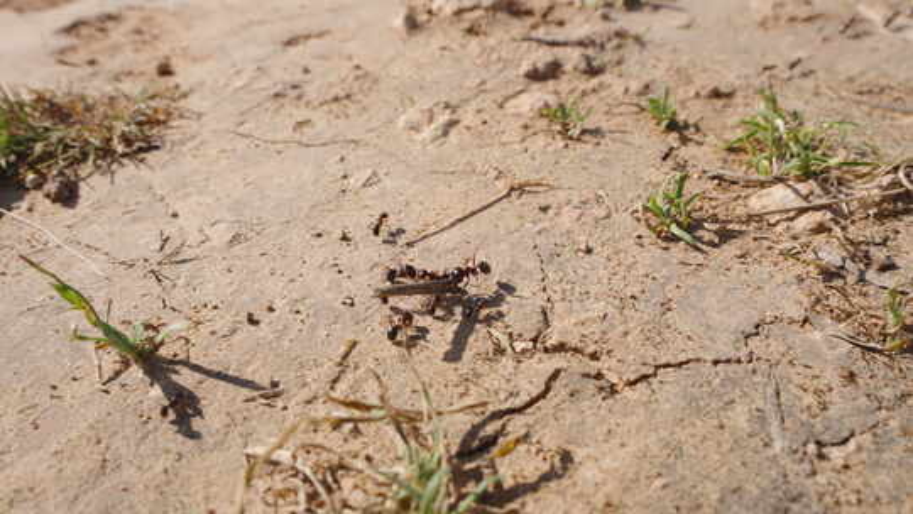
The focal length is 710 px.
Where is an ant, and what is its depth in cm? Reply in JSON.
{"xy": [438, 276], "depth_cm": 6.0}
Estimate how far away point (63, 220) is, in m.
0.072
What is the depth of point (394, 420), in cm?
4.9
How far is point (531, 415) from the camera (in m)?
0.051
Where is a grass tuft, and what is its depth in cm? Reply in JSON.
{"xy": [109, 332], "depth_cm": 5.4}
